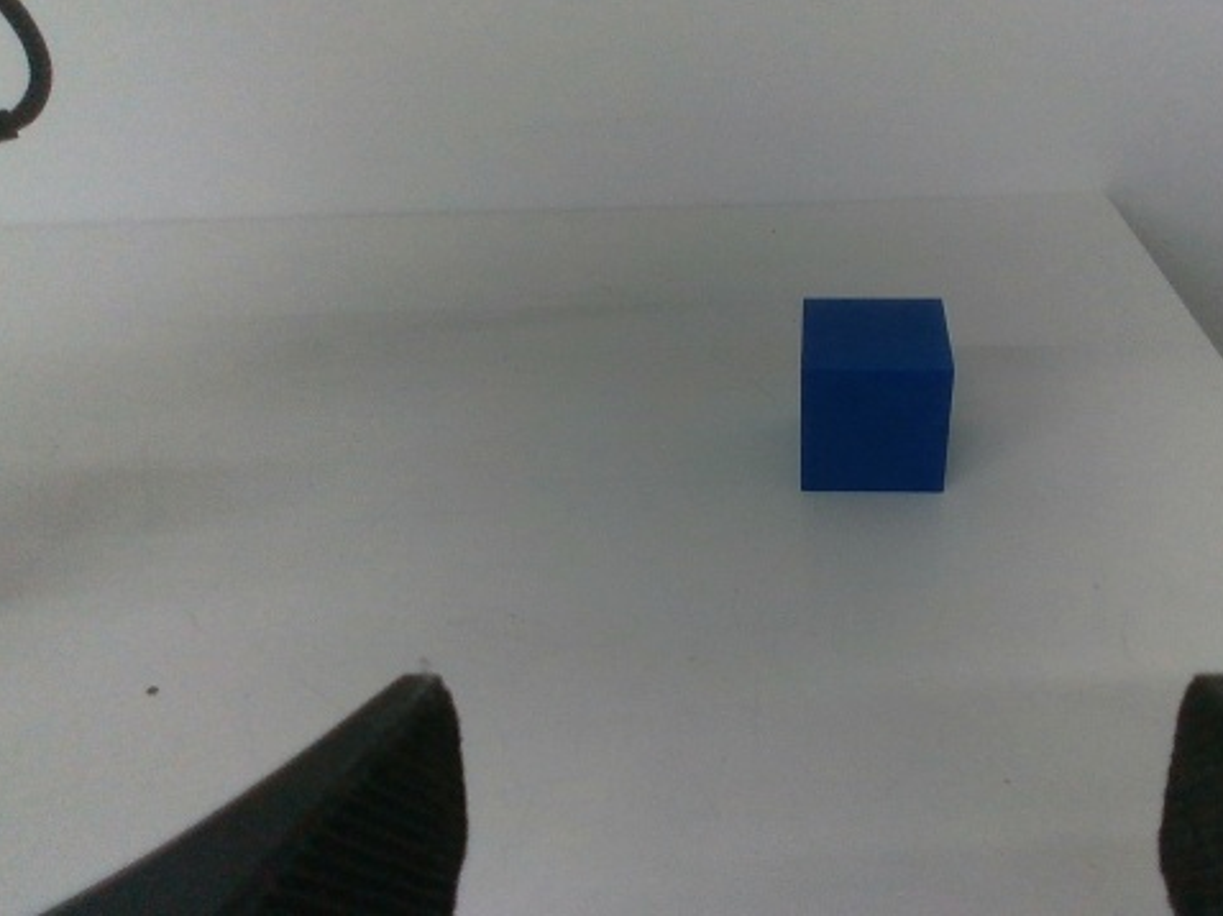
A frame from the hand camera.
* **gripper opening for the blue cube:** 4.7 cm.
